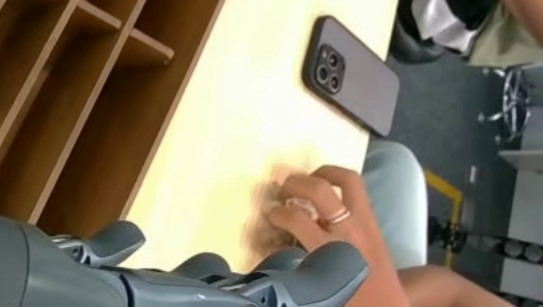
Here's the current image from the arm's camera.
The z-distance from the camera to point [315, 203] is 45.8 cm.
Looking at point [179, 163] and point [272, 155], the one further back is point [272, 155].
The z-distance from the camera to point [224, 51] is 42.8 cm.
From the lens, point [280, 144] is about 48.6 cm away.
The range from the camera to point [298, 186] is 46.0 cm.
Along the camera's viewing axis, point [266, 31] is 45.9 cm out.
A string stretched from point [298, 186] to point [315, 203] would measure 1.9 cm.
